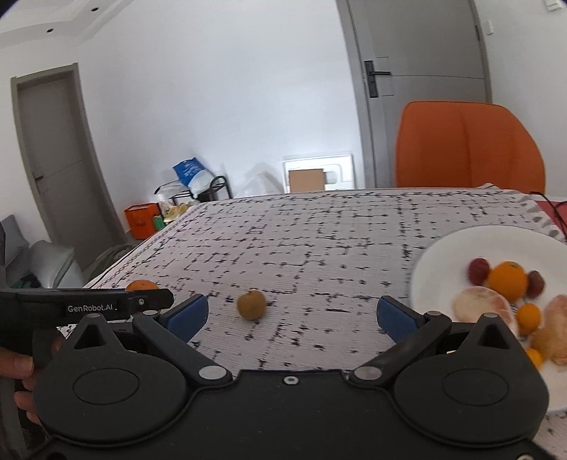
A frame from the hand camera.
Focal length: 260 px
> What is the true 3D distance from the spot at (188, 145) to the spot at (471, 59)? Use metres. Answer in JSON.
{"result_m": 2.09}
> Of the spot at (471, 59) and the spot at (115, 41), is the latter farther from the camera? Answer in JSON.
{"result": true}
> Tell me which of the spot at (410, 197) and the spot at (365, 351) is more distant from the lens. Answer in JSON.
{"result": "spot at (410, 197)"}
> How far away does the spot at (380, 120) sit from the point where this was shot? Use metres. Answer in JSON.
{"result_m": 1.42}
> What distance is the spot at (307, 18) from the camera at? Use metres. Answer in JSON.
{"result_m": 1.22}
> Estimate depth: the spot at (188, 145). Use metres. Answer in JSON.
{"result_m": 1.89}
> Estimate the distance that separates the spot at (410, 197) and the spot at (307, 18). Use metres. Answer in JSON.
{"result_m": 1.50}
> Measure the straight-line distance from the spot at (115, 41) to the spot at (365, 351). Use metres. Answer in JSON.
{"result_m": 2.82}
